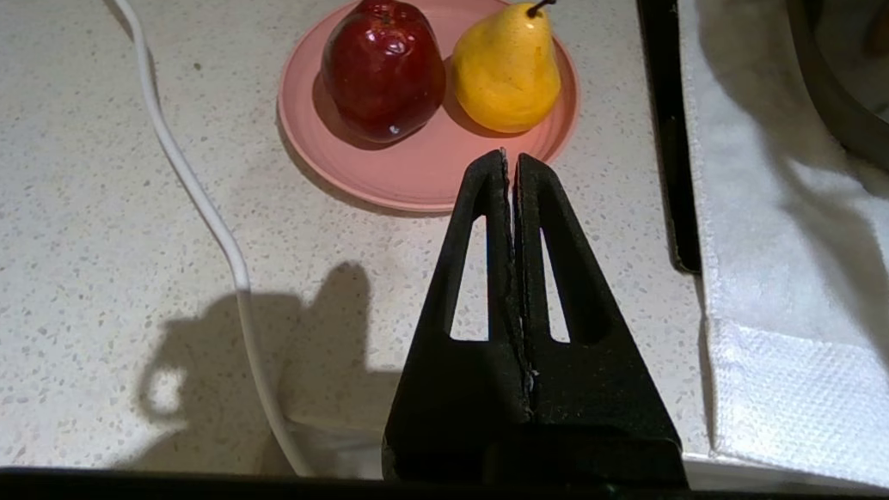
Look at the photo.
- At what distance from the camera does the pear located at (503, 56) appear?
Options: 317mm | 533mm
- 317mm
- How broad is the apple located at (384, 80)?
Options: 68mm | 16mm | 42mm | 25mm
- 68mm
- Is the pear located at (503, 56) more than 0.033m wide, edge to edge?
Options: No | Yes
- Yes
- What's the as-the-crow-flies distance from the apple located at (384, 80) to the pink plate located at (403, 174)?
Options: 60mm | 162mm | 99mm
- 60mm
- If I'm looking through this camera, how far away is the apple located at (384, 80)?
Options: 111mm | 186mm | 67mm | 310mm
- 310mm
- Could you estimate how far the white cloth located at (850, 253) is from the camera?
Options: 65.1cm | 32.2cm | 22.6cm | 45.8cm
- 32.2cm
